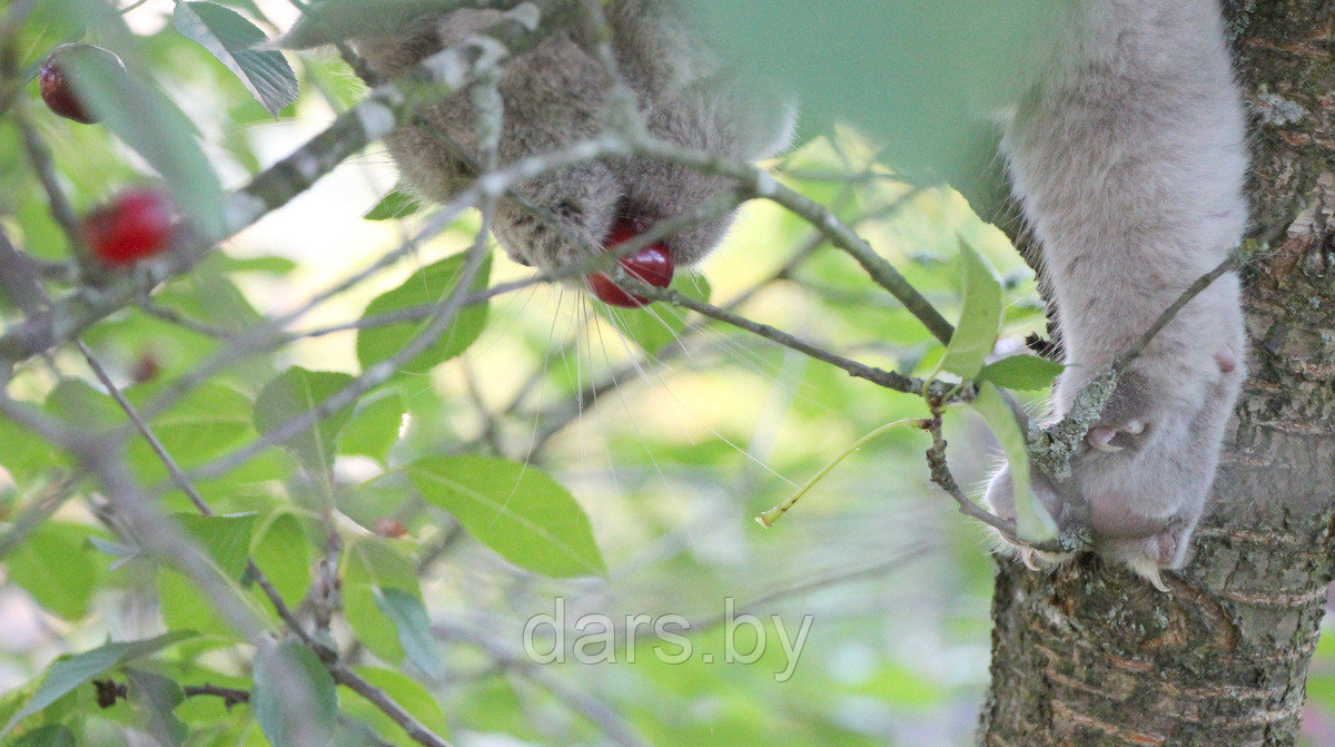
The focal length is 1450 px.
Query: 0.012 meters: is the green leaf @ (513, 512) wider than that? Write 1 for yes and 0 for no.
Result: 1
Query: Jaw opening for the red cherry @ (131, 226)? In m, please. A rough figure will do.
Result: about 0.02 meters
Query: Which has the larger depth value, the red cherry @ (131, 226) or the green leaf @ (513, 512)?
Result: the green leaf
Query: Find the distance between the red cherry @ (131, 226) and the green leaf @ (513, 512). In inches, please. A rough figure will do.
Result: about 7 inches
